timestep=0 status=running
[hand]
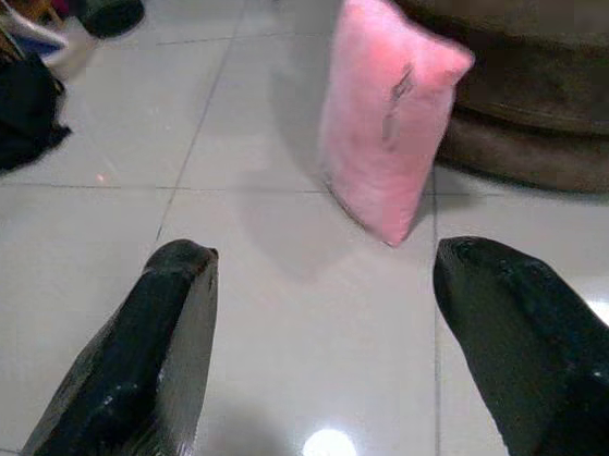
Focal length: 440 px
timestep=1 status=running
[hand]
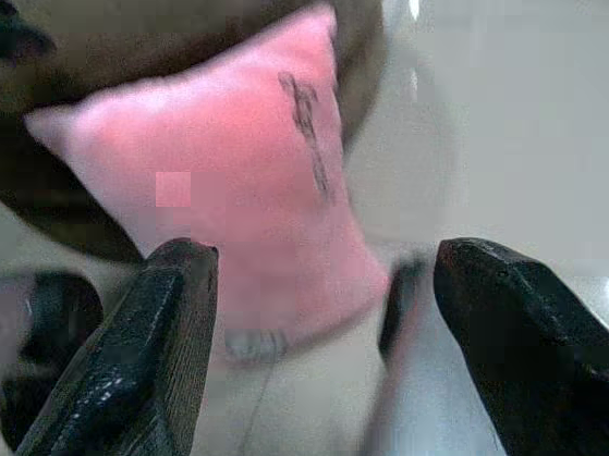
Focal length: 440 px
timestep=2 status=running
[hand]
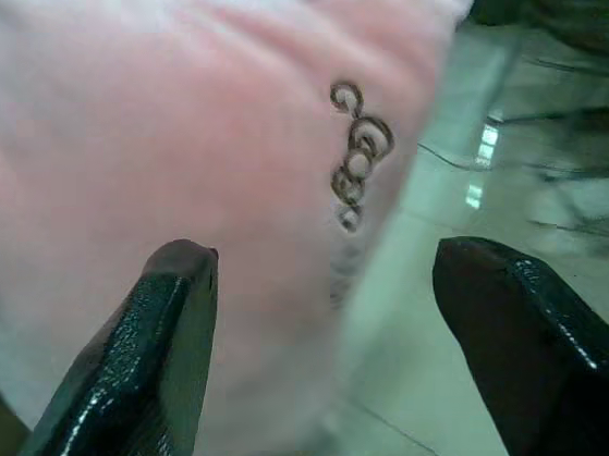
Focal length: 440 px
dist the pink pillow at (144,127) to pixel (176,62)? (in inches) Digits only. 1.1
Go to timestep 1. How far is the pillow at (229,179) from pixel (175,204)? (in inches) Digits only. 2.0
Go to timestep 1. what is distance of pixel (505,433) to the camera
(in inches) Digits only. 3.0
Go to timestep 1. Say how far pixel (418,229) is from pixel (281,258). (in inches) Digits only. 11.2
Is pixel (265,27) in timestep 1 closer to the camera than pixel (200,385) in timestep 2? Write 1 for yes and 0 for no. 0
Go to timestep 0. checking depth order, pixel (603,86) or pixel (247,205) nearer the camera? pixel (603,86)
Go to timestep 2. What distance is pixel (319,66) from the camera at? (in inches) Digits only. 7.1
